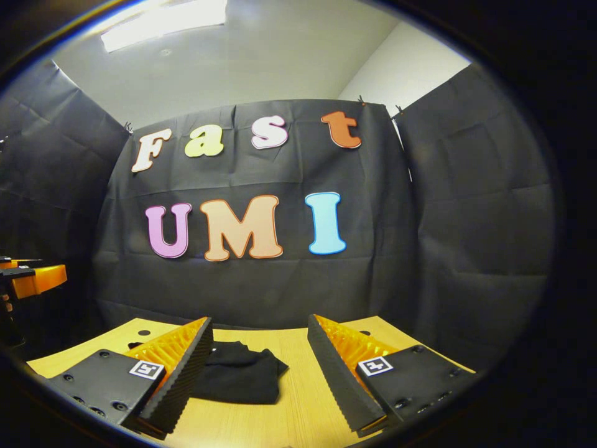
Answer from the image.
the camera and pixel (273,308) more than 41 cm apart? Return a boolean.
true
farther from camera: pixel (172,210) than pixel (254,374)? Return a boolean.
true
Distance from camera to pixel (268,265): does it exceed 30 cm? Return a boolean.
true
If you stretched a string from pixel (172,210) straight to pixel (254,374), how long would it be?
87.7 cm
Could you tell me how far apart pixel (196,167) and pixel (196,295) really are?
72.3 cm
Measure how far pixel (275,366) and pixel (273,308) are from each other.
37.2 cm
